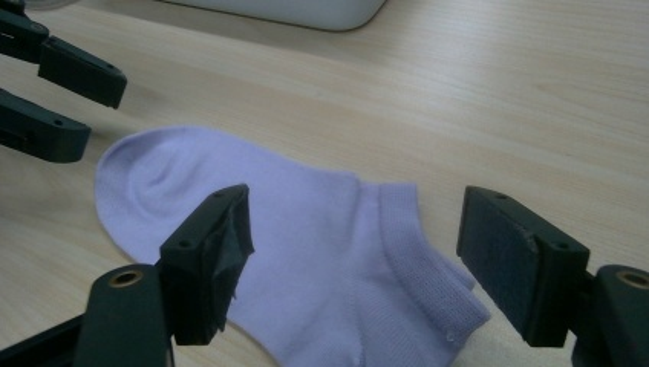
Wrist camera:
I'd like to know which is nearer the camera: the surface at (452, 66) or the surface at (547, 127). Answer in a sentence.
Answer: The surface at (547, 127) is closest.
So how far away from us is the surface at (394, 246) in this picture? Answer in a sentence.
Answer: The depth is 0.147 m.
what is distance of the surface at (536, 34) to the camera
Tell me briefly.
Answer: Estimated at 0.238 m.
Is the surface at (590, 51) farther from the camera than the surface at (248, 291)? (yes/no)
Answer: Yes
